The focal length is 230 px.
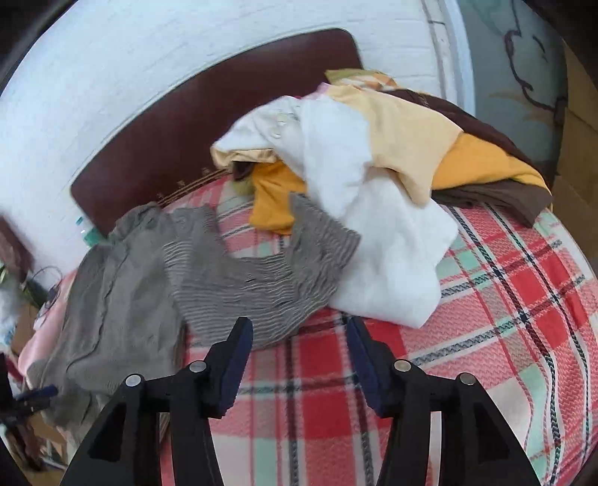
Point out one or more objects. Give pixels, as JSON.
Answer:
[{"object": "shirt sleeve", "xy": [310, 239]}]

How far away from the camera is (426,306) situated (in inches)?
5.81

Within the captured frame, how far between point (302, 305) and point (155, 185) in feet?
1.702

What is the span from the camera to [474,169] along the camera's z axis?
0.169m

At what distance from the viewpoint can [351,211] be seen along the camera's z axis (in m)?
0.179

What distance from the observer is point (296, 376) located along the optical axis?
167 millimetres

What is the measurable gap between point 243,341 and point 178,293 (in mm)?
142

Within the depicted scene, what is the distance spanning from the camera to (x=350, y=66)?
12.32 inches

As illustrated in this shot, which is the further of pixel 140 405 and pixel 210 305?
pixel 210 305

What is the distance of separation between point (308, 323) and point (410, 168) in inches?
6.18

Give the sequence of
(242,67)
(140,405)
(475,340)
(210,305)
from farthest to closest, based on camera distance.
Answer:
(242,67), (210,305), (475,340), (140,405)

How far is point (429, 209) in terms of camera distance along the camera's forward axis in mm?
172

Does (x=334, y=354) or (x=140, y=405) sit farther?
(x=334, y=354)

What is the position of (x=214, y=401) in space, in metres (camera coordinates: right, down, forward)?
(-0.029, 0.049, 0.064)

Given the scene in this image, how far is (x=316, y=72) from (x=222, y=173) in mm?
298

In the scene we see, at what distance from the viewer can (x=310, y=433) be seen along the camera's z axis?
0.437 feet

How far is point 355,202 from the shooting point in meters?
0.178

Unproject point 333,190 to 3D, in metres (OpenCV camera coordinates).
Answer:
(0.027, -0.052, 0.171)
